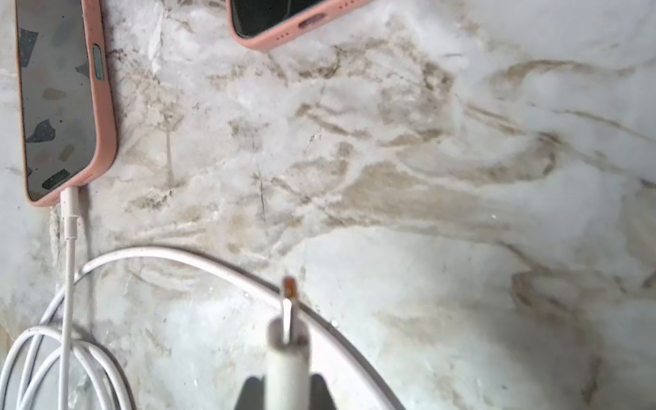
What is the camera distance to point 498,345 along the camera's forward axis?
0.430 feet

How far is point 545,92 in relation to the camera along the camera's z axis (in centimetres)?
12.6

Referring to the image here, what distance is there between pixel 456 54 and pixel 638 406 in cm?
9.3

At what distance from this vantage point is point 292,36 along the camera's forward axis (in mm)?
166

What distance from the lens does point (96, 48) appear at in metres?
0.222

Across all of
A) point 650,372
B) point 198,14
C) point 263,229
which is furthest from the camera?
point 198,14

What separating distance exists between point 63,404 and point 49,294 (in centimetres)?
5.8

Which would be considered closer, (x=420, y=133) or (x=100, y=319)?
(x=420, y=133)

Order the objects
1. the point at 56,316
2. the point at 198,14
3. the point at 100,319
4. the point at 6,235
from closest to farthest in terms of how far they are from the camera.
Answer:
1. the point at 198,14
2. the point at 100,319
3. the point at 56,316
4. the point at 6,235

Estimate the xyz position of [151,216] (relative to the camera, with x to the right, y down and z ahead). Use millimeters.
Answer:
(-81, 4, 202)

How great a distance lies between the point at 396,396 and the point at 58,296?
0.182 meters

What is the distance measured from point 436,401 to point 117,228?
6.23 inches

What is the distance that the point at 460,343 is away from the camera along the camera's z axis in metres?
0.136

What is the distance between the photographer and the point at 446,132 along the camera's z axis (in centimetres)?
13.9

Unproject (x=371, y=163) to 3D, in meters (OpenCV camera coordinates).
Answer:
(0.014, -0.014, 0.150)

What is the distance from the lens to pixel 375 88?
0.494 feet

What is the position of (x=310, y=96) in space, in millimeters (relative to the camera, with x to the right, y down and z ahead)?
(-7, -38, 163)

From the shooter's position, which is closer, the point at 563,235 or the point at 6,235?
the point at 563,235

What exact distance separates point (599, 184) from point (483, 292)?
0.129 ft

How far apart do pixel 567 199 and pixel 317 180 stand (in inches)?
2.96

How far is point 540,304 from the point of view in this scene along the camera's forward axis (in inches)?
4.98

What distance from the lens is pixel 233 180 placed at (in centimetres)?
17.9

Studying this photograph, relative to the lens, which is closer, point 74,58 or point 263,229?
point 263,229
